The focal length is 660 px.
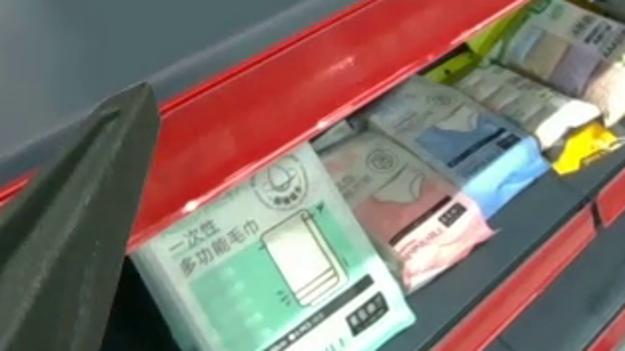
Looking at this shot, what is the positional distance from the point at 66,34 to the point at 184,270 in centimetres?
34.0

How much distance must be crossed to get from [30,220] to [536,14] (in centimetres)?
85.0

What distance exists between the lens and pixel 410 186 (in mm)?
701

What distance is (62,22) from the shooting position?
27.0cm

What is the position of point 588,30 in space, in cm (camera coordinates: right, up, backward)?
(35.7, 18.7, -80.6)

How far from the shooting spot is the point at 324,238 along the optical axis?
610 millimetres

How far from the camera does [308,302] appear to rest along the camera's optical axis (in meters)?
0.592

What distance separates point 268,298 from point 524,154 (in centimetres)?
33.8

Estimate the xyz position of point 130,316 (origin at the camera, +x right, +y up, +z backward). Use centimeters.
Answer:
(-16.9, -13.1, -64.1)

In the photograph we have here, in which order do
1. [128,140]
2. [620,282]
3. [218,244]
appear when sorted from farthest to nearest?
[620,282]
[218,244]
[128,140]

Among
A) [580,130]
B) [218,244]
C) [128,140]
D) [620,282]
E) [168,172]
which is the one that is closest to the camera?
[128,140]

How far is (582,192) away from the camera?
0.731 m

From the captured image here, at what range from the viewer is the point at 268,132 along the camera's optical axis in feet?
0.862

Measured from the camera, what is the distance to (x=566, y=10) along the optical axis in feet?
2.736

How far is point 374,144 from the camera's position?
75.1 centimetres

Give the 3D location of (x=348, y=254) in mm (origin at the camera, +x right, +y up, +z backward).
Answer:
(35, -72, -613)

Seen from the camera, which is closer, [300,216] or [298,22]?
[298,22]

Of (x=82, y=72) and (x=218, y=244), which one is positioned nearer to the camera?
(x=82, y=72)

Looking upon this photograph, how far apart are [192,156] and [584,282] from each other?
0.996m

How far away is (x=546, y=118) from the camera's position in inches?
29.50

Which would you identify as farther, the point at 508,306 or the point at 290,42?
the point at 508,306

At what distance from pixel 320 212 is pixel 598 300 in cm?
66.7

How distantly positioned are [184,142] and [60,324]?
157mm
